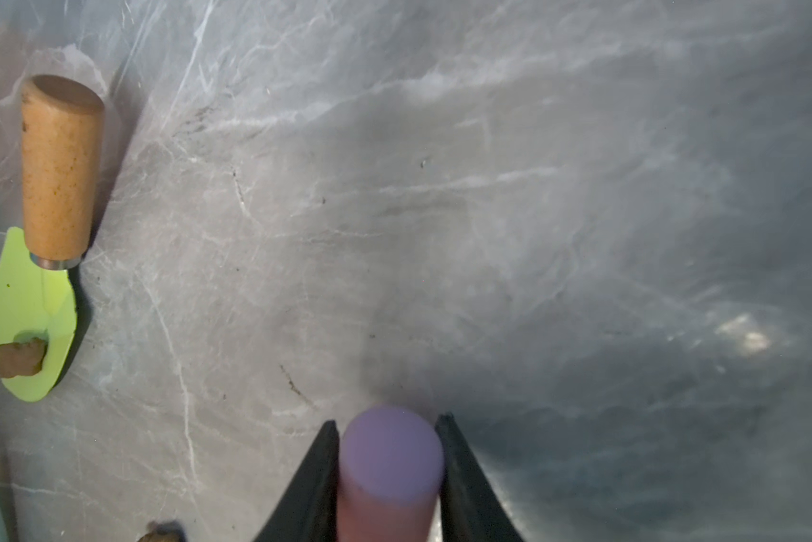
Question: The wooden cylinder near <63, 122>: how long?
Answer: The longest side of the wooden cylinder near <63, 122> is approximately 8.7cm.

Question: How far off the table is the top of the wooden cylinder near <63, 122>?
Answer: Measured up from the table, the highest point of the wooden cylinder near <63, 122> is at 3.8cm.

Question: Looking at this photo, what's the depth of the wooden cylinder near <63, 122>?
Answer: The distance between the lens and the wooden cylinder near <63, 122> is 11.9cm.

